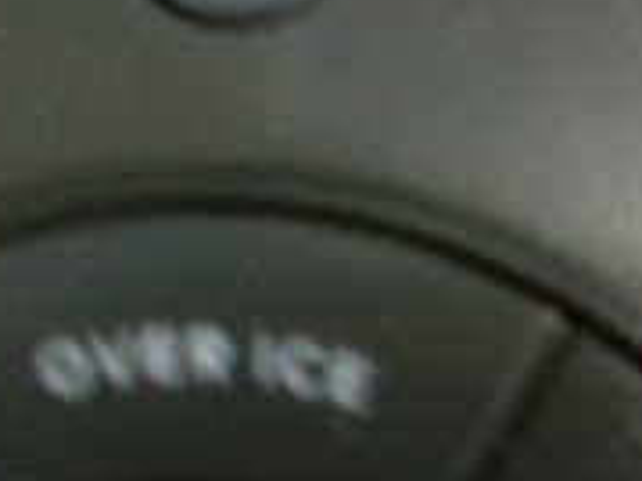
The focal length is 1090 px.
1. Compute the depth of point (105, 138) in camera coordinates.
56 mm
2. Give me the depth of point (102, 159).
56 mm
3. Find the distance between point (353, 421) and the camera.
50 mm
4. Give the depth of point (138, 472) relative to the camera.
51 mm
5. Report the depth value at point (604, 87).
52 mm
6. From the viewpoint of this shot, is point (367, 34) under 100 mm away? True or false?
true
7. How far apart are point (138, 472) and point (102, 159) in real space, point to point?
15 mm
